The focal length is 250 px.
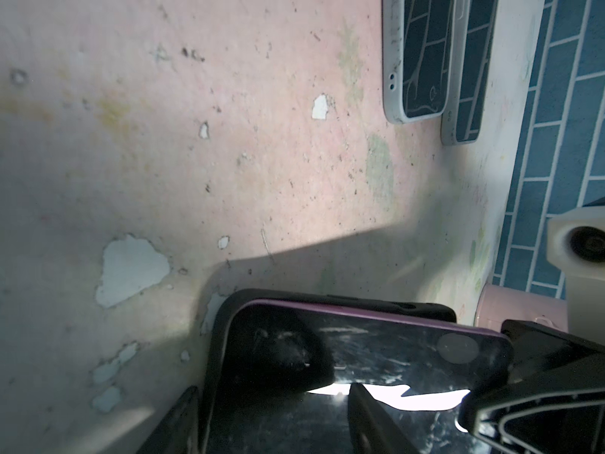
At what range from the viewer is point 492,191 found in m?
0.416

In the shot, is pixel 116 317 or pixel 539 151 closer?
pixel 116 317

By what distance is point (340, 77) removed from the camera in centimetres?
13.0

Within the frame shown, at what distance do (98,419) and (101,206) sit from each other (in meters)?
0.059

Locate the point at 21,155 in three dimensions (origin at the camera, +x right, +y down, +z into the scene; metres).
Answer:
(-0.063, -0.015, 0.051)

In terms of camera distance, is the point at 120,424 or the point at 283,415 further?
the point at 283,415

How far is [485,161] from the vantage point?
35.6 centimetres

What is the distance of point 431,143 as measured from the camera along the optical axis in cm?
22.2

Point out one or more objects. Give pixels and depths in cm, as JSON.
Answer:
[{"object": "case", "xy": [219, 354], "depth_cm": 8.1}, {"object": "screen", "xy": [391, 345], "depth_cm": 10.7}]

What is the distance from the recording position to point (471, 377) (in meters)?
0.124

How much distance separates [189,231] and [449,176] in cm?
25.8

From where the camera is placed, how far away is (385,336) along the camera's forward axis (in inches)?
4.16

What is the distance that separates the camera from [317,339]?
9.4cm

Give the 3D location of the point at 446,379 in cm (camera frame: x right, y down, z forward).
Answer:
(6.5, 6.5, 11.9)

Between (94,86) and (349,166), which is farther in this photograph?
(349,166)

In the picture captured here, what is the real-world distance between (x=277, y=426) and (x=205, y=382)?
0.031 meters

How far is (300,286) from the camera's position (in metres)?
0.124

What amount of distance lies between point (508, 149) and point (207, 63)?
0.508m
